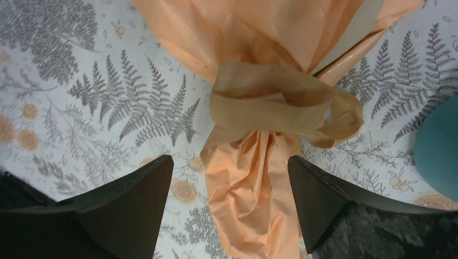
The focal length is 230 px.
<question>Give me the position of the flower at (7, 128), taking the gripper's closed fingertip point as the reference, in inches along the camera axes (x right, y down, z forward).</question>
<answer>(-11.2, -0.9, 5.7)</answer>
